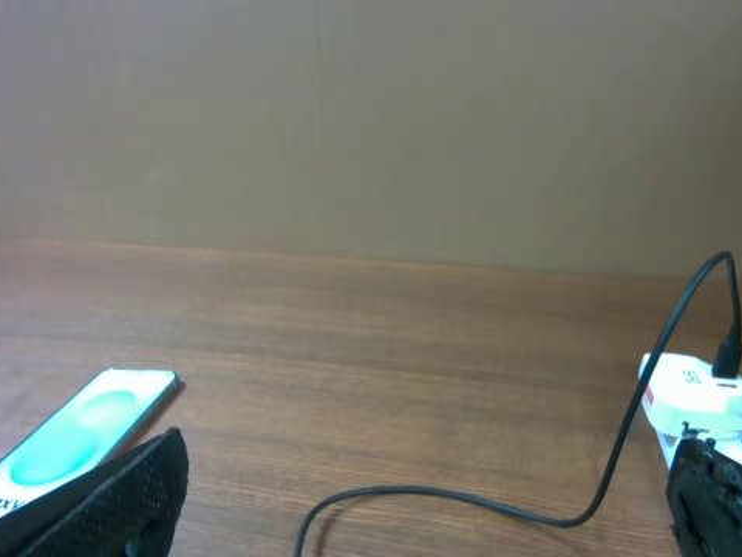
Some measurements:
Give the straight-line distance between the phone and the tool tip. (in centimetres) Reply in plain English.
About 35.7 cm from the phone.

